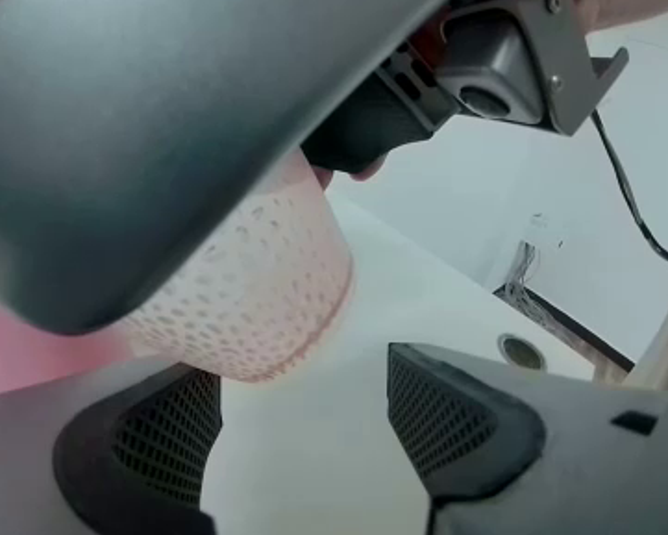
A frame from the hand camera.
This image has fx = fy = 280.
> Need the farther of the surface at (x=533, y=300) and the surface at (x=378, y=317) from the camera.
The surface at (x=533, y=300) sits farther back.
> Camera distance of the surface at (x=480, y=187)? No need to be exact.
Somewhere near 1.2 m.
> Find the real distance, not the image one, between the surface at (x=480, y=187) and the surface at (x=533, y=300). No need to be exact.
About 1.5 m.
> Work out how far the surface at (x=369, y=424) is from the camera's viewpoint. No need to be exact.
The surface at (x=369, y=424) sits about 0.2 m away.
> For the log: distance between the surface at (x=531, y=224) and the surface at (x=378, y=317)? No need to be exact.
Roughly 2.1 m.
> Quick check: how far is the surface at (x=472, y=321) from the surface at (x=369, y=424)? No need to be exact.
About 0.2 m apart.
> Compare the surface at (x=472, y=321) with the surface at (x=531, y=224): which one is closer to the camera?
Pretty sure it's the surface at (x=472, y=321).
